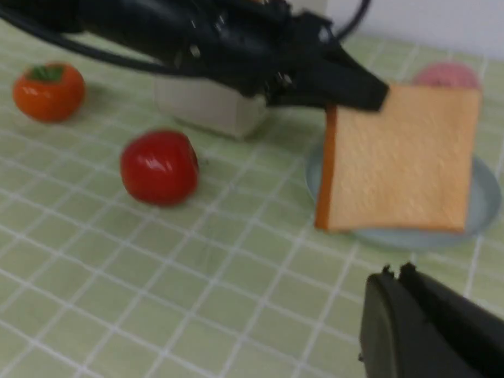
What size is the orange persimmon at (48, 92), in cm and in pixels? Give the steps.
Real size ≈ 8.5 cm
Opposite edges: (26, 115), (74, 67)
Size in pixels = √((74 − 26)² + (115 − 67)²) = 68 px
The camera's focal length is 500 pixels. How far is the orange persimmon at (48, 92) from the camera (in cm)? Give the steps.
Depth = focal length × real size ÷ size in pixels = 500 × 8.5 ÷ 68 = 62.5 cm
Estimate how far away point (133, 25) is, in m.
0.313
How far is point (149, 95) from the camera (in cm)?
67.4
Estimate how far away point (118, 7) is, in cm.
30.8
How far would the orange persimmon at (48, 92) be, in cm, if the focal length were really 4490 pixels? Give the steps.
Depth = focal length × real size ÷ size in pixels = 4490 × 8.5 ÷ 68 = 561.2 cm
